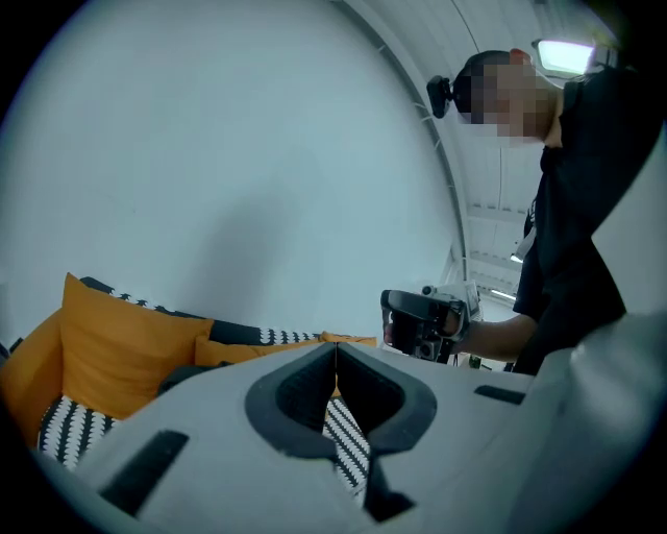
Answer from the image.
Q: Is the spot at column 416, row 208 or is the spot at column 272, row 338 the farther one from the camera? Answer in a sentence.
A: That would be the spot at column 416, row 208.
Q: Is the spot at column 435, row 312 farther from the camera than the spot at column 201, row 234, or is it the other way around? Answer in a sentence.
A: The spot at column 201, row 234 is the more distant one.
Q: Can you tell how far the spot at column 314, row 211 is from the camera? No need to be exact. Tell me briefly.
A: About 687 millimeters.
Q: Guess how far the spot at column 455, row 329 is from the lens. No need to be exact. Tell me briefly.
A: About 199 millimeters.
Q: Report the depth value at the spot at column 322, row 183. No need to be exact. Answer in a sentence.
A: It's roughly 676 millimeters from the lens.
